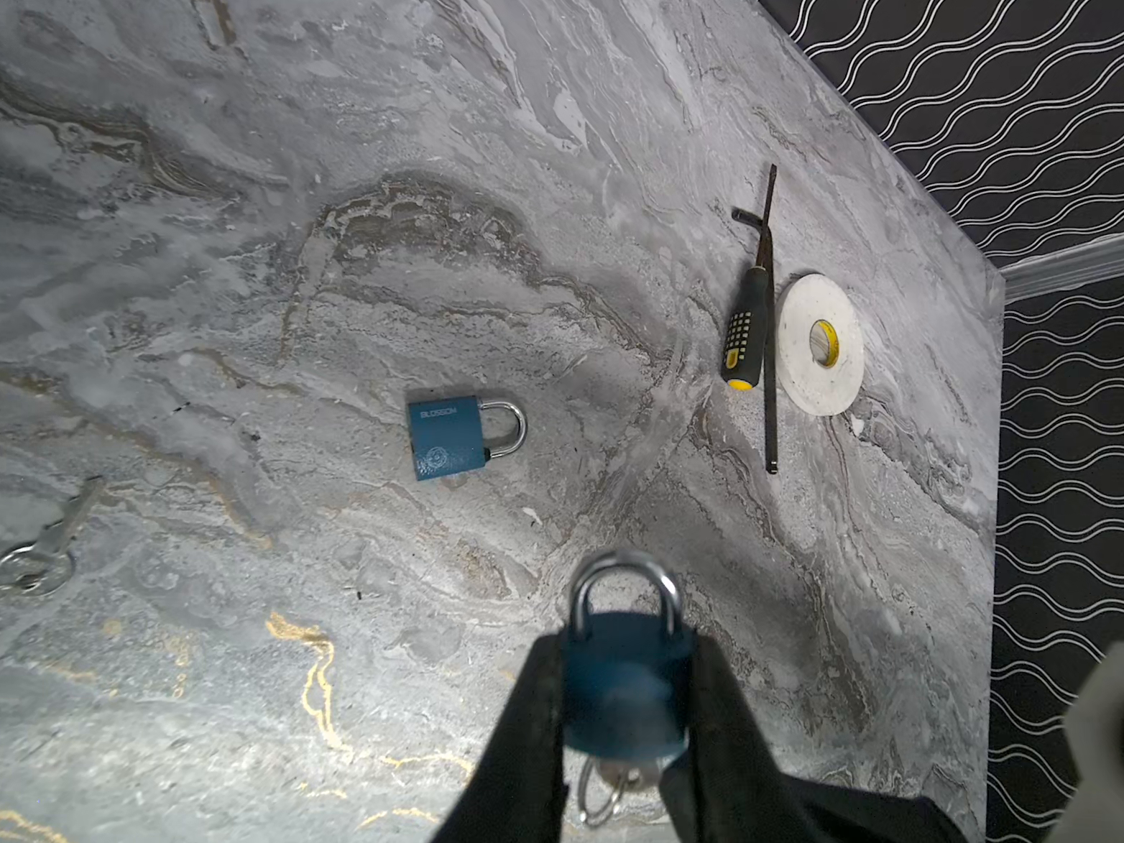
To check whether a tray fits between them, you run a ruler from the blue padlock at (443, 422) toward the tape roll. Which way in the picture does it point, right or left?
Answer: Right
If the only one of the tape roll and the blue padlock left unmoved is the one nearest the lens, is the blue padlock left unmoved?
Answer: Yes
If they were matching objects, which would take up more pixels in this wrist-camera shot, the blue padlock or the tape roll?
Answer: The blue padlock
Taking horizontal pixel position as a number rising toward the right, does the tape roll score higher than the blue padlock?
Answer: Yes
